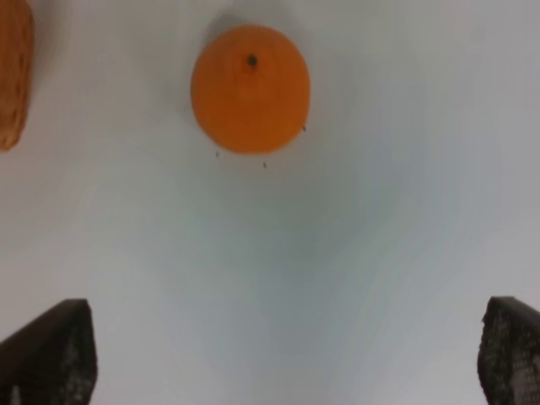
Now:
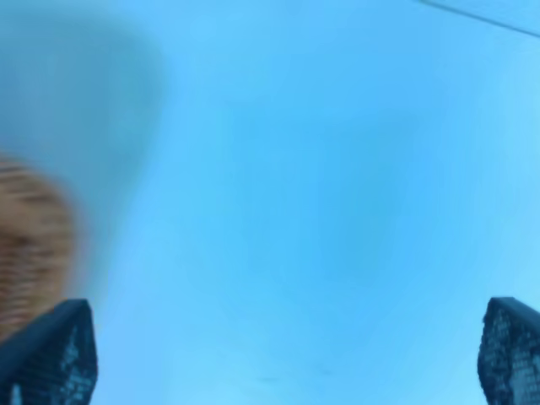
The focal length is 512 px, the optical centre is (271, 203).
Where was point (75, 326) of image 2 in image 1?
on the gripper
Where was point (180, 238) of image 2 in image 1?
out of view
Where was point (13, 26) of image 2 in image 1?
out of view
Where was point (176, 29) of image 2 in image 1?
out of view
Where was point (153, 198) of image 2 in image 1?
out of view
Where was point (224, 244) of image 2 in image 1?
out of view
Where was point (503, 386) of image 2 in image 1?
on the gripper
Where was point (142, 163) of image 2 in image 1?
out of view
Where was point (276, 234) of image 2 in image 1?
out of view
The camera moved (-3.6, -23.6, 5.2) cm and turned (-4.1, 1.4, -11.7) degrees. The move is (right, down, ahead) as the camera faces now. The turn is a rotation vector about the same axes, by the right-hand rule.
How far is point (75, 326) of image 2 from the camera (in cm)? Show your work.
Same point in image 1: it moves with the camera, so can't triangulate
Depth ≈ 11.8 cm
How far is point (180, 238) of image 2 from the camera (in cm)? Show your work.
Same point in image 1: out of view, so can't triangulate
Depth ≈ 31.7 cm
